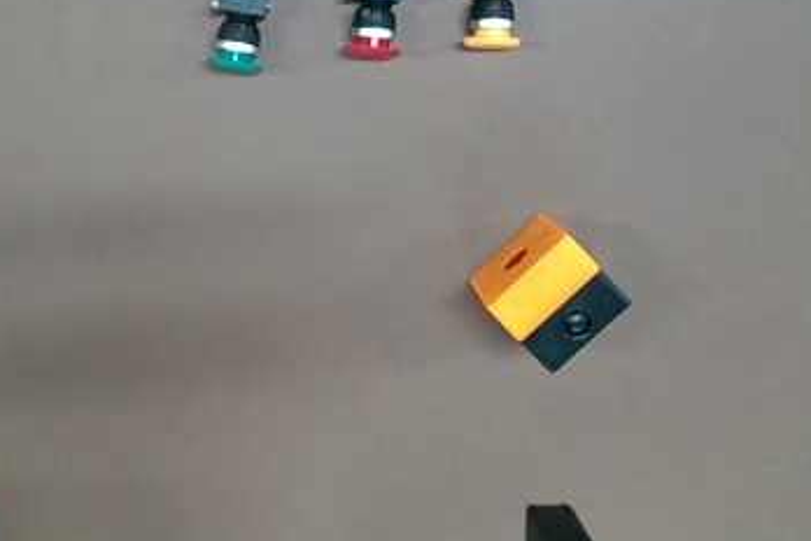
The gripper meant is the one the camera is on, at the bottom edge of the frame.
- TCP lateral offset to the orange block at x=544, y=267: 16 centimetres right
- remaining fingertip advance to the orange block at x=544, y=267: 42 centimetres
